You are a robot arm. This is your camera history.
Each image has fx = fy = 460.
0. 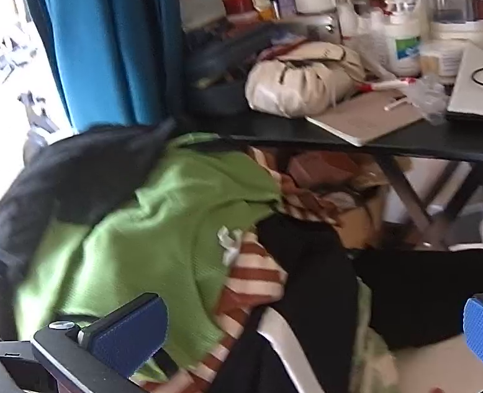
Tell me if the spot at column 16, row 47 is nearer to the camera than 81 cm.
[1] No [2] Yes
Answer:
1
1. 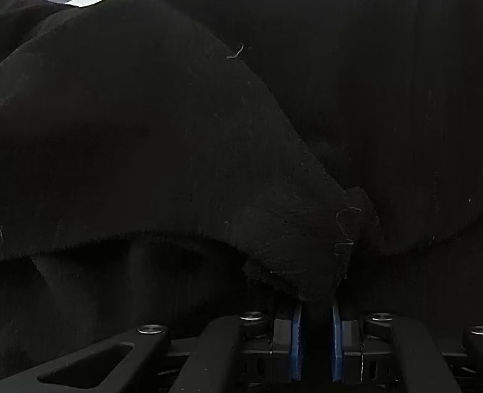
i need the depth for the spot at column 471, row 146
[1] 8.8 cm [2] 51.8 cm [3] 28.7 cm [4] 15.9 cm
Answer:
4
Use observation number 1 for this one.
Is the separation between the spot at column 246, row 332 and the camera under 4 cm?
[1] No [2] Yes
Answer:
1
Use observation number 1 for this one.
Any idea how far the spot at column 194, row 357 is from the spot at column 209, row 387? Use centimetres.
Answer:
1.2 cm
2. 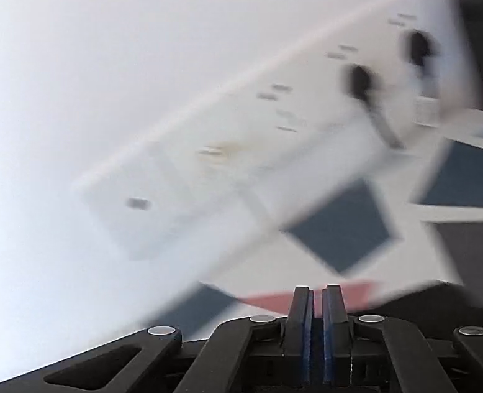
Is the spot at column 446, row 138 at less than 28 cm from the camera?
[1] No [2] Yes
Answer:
1
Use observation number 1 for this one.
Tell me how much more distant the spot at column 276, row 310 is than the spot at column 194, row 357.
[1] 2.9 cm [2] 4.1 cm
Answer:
1
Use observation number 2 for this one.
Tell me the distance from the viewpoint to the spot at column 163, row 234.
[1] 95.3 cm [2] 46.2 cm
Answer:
2
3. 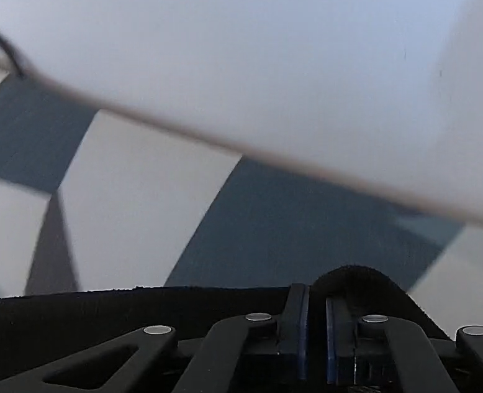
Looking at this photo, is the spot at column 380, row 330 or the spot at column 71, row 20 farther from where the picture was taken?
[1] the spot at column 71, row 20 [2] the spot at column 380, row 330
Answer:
1
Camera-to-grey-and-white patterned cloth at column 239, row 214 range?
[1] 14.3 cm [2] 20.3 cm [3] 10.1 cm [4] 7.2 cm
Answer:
2
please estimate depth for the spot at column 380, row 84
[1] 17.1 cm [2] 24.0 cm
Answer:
1
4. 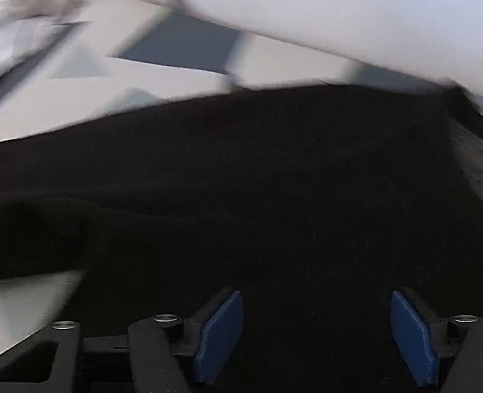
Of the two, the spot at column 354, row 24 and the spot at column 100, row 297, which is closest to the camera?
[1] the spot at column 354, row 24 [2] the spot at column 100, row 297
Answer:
2
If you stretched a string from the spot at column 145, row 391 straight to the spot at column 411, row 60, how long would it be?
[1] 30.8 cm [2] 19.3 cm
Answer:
1
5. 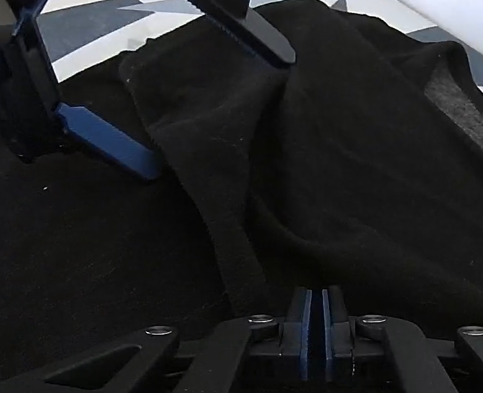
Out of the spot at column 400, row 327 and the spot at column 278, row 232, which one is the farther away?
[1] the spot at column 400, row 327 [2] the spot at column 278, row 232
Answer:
2
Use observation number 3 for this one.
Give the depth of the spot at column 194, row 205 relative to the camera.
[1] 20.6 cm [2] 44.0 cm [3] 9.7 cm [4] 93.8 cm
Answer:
1
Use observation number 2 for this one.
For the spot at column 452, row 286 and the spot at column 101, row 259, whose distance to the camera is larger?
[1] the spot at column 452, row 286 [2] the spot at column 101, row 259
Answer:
2
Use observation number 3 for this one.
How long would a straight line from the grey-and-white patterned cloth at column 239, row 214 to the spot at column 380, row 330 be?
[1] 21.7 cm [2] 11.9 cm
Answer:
2
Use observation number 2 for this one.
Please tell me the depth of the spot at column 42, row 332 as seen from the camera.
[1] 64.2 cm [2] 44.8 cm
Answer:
2
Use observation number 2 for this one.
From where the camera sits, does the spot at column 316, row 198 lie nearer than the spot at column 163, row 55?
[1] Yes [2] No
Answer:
2
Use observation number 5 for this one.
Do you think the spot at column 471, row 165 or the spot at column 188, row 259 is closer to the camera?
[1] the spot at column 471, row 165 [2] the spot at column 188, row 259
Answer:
2
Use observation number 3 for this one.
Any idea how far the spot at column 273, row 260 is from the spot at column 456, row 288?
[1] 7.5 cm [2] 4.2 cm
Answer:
1
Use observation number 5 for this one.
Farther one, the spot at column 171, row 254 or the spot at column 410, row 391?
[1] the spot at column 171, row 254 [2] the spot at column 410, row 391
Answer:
1
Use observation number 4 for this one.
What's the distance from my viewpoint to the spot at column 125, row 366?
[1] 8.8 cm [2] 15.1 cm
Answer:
1
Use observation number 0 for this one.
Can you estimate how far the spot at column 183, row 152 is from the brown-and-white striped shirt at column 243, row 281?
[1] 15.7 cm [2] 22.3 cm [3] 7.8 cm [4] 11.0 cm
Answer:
2
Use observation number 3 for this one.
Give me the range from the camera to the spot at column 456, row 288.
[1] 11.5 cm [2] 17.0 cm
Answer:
2
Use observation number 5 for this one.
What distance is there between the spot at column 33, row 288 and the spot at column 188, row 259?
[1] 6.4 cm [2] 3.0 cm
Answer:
1
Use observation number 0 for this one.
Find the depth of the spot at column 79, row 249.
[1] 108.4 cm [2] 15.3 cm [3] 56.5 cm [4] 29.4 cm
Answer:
3
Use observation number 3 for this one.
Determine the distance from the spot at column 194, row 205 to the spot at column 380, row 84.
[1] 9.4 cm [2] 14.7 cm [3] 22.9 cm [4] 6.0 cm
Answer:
1
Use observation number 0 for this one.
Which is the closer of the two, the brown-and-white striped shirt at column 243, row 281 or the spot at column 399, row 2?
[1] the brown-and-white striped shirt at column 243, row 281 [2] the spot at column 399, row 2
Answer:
1
